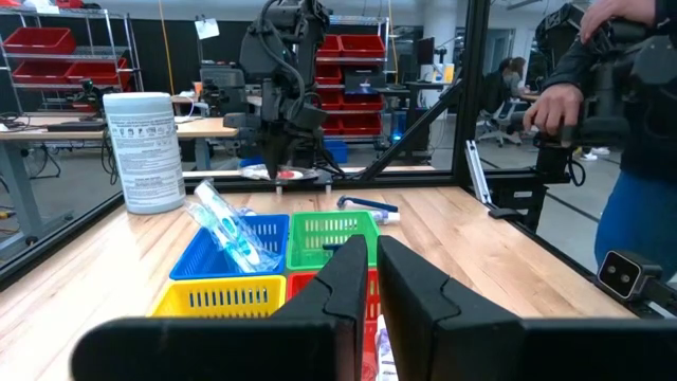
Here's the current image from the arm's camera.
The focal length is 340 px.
Under 20cm from my fingertips to the blue basket at column 203, row 264? Answer yes or no.
Answer:
No
